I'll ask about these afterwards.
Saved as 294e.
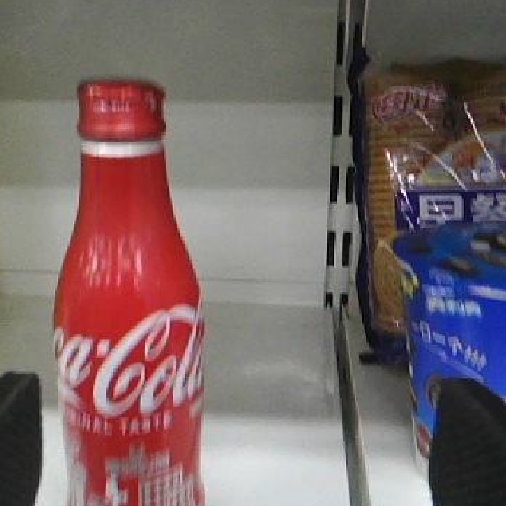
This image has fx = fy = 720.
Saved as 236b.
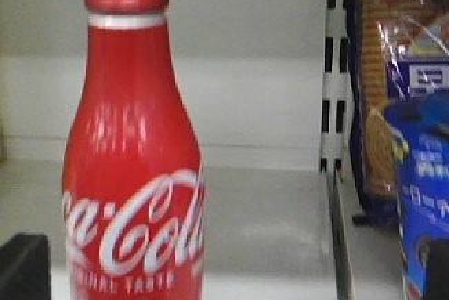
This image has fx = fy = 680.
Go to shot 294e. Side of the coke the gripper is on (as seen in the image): right
